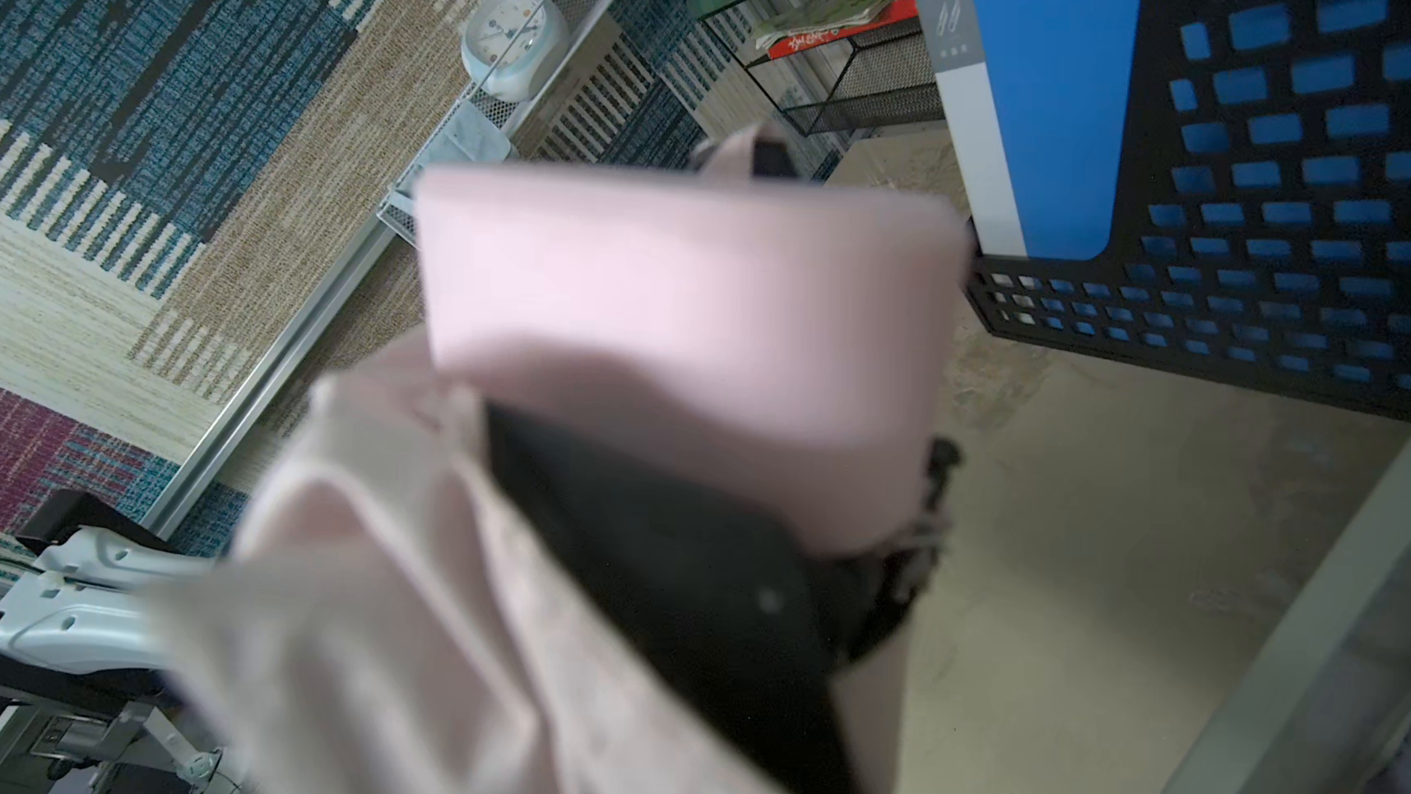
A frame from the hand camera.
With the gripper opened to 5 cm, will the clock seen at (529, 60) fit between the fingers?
no
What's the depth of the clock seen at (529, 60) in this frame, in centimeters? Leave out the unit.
54.4
